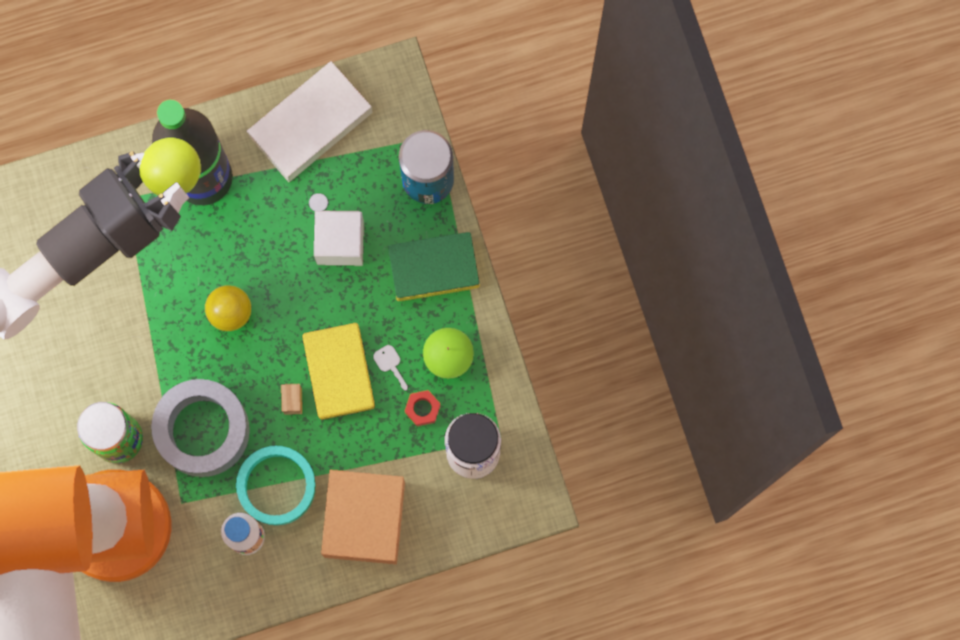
From the image, the width of the box near (363,517) is estimated at 0.3 feet.
The jar near (110,432) is roughly 0.2 feet across.
In this image, the depth of the key near (389,362) is roughly 9.0 feet.
